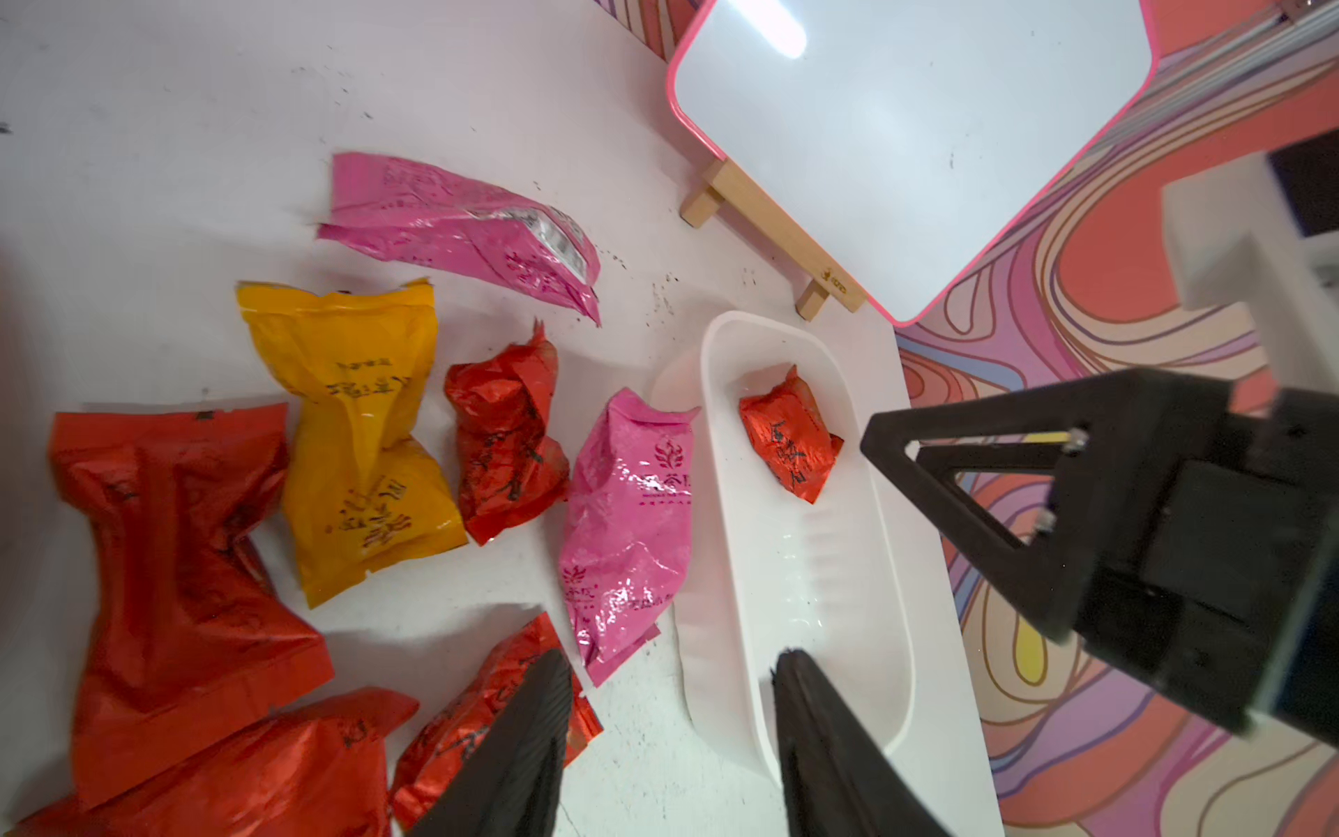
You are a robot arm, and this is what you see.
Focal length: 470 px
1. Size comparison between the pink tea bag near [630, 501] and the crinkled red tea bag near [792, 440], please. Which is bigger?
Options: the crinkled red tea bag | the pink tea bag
the pink tea bag
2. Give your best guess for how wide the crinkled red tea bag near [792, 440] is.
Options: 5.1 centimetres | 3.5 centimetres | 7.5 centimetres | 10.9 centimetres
5.1 centimetres
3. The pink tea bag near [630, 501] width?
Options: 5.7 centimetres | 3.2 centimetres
5.7 centimetres
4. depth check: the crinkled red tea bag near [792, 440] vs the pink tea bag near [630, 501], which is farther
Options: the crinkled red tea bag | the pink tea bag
the crinkled red tea bag
